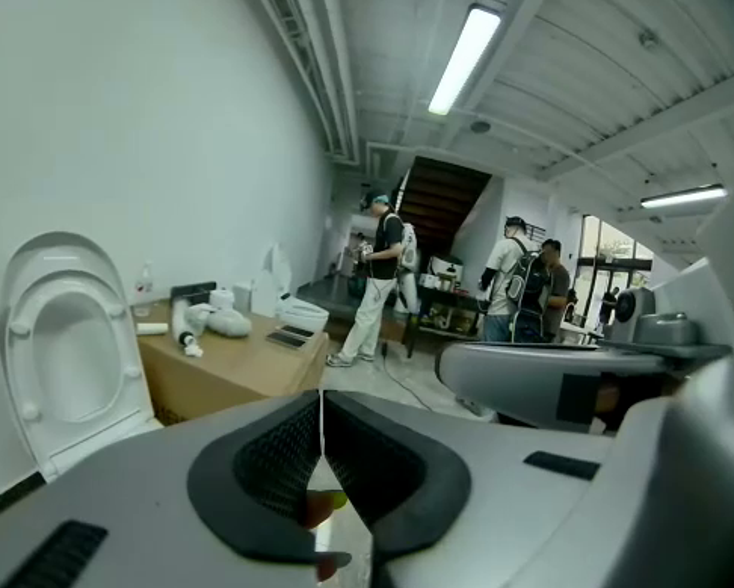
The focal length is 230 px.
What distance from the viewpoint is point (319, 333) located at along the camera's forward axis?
101.7 cm

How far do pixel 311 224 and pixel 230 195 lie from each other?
79.07 inches

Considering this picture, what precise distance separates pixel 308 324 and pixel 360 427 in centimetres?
197.0

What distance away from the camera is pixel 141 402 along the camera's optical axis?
0.45 metres

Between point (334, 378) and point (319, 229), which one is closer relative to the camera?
point (334, 378)

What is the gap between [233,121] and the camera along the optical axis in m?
0.97

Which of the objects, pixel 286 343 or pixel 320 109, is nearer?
pixel 286 343

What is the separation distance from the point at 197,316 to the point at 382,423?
91.5 centimetres

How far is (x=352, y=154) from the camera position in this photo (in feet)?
10.26

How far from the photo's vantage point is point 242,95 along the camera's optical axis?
3.128 feet

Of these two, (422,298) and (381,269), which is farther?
(422,298)

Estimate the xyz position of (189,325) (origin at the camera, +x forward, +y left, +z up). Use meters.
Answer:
(0.628, 0.597, -0.120)

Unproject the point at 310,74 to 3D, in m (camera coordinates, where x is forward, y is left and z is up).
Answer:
(1.451, 0.404, 1.923)

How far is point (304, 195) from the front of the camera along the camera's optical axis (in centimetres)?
254.6

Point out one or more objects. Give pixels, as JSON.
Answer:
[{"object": "toilet seat", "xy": [26, 374]}]

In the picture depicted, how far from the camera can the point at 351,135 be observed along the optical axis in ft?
8.14

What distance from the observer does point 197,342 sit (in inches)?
24.87

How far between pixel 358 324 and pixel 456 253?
2.89 meters
